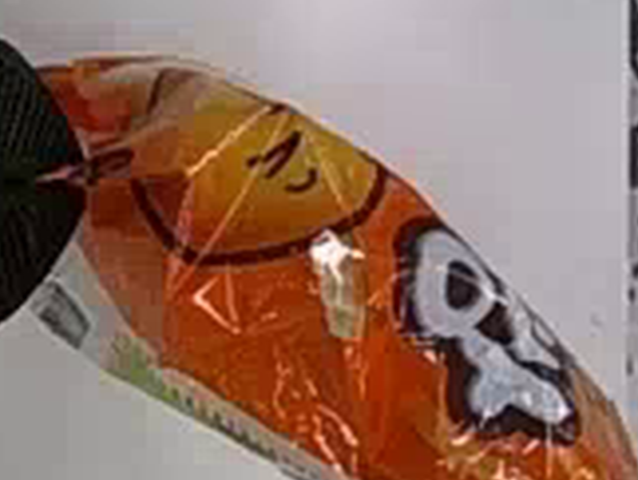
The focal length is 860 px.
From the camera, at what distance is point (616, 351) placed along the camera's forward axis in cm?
51.5

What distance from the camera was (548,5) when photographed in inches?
19.60

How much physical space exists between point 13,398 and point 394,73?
0.229 m

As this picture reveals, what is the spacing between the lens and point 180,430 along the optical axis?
341 millimetres

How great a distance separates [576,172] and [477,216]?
0.091 m

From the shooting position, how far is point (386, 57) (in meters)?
0.418

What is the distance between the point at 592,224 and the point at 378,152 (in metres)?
0.171

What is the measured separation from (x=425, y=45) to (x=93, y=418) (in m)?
0.242

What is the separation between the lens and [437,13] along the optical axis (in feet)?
1.448

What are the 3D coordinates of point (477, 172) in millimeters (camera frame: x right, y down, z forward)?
(84, -36, 452)

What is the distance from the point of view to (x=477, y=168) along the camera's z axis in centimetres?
45.3

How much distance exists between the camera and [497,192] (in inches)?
18.12

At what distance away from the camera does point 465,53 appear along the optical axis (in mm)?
452

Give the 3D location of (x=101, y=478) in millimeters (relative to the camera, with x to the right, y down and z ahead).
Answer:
(-78, 85, 321)

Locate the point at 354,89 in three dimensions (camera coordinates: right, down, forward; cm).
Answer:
(1.7, -7.2, 40.5)

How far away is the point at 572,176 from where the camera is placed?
501 millimetres
